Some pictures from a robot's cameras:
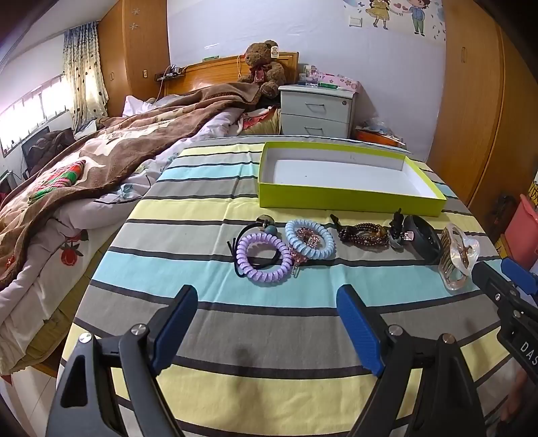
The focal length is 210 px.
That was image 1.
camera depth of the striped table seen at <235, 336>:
14.1 cm
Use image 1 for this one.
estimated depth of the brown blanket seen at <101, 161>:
60.9 cm
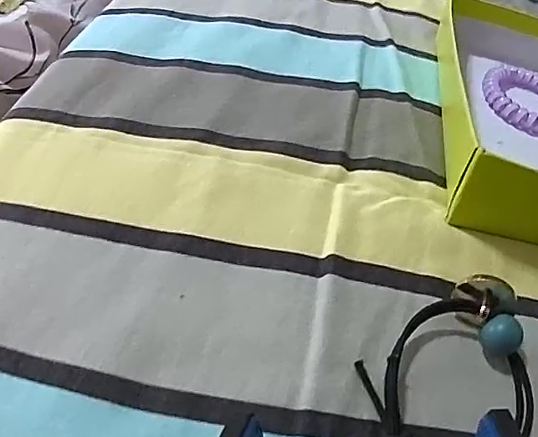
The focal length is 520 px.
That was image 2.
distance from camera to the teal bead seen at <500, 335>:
13.7 cm
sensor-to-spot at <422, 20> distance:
29.2 cm
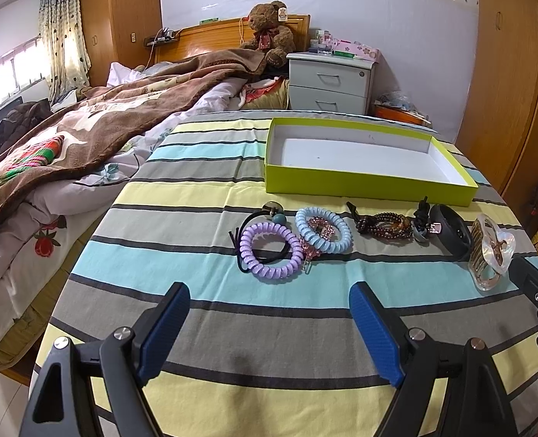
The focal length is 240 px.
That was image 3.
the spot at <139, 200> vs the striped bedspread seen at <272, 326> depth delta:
10.2 cm
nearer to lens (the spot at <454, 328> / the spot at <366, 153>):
The spot at <454, 328>
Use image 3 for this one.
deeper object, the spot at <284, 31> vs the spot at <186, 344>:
The spot at <284, 31>
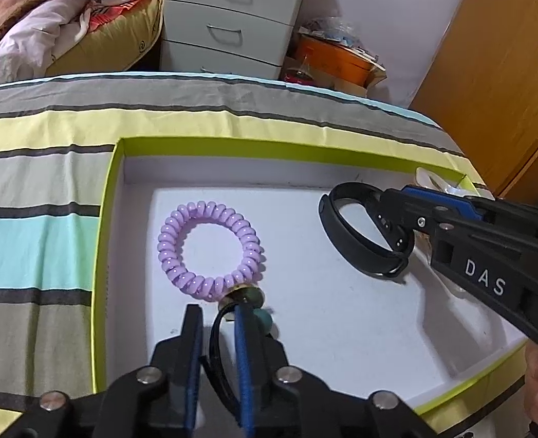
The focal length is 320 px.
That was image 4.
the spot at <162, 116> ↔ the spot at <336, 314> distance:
18.0 cm
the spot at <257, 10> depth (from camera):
75.6 cm
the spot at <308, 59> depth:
104.1 cm
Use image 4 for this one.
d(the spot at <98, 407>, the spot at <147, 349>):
5.6 cm
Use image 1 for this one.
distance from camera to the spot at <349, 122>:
92.1 cm
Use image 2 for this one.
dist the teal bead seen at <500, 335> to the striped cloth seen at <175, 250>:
10.4 cm
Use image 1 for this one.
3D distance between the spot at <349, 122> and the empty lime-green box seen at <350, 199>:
93.5 cm
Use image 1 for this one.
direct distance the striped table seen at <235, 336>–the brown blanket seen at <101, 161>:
87.8 cm
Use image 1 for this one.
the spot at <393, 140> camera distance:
104.1 cm
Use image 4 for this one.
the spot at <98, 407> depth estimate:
6.2 cm
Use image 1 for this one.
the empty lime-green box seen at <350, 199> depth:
23.2 cm
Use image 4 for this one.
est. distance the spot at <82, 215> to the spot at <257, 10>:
84.9 cm
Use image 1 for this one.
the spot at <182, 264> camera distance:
19.3 cm
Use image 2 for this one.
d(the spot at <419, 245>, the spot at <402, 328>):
3.4 cm
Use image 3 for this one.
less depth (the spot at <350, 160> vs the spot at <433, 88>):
The spot at <350, 160>
